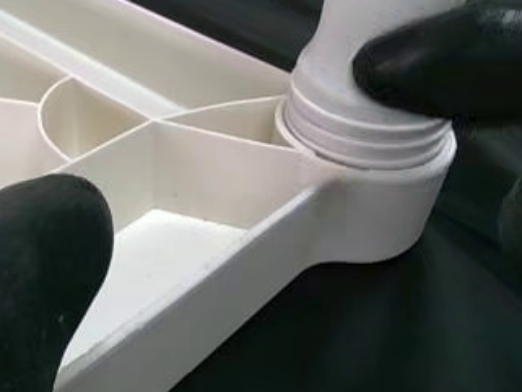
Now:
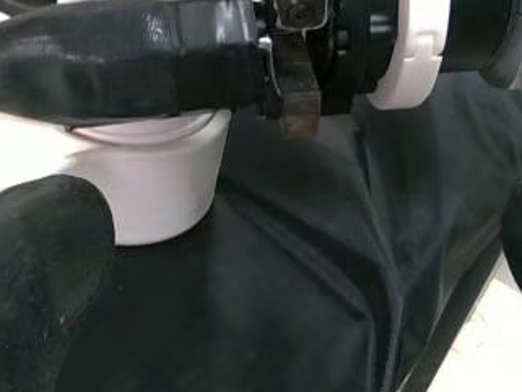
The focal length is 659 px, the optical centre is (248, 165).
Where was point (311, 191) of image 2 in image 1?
hidden
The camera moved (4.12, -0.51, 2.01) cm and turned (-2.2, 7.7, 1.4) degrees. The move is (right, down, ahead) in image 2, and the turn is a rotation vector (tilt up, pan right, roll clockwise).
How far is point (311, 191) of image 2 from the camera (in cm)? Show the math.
Match in image 1: hidden, so can't triangulate
Depth by eye ~ 20.3 cm
